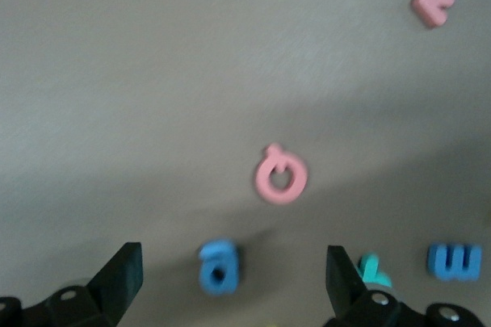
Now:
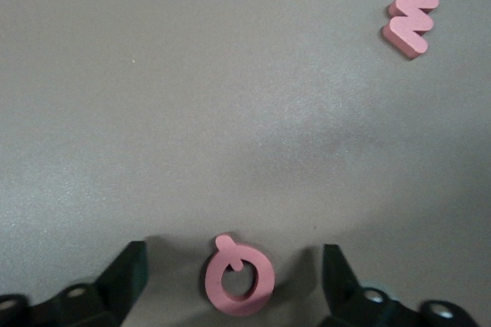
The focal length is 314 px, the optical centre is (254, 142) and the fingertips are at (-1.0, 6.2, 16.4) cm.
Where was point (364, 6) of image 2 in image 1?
out of view
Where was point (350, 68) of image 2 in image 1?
[381, 30]
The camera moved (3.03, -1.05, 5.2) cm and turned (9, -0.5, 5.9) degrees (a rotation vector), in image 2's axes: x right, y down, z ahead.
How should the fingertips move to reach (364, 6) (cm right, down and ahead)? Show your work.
In image 1: out of view, so can't triangulate
Depth ~ 17.9 cm
Right of the camera = (x - centre x) * depth / focal length = (364 - 254) * 17.9 / 314 = 6.3 cm
Down from the camera = (y - centre y) * depth / focal length = (6 - 142) * 17.9 / 314 = -7.8 cm
From the fingertips = (right, down, depth) - fingertips = (6.3, -7.8, 17.9) - (-1.0, 6.2, 16.4) = (7.3, -14.0, 1.5) cm
Would closing now pinch that exact spot? no
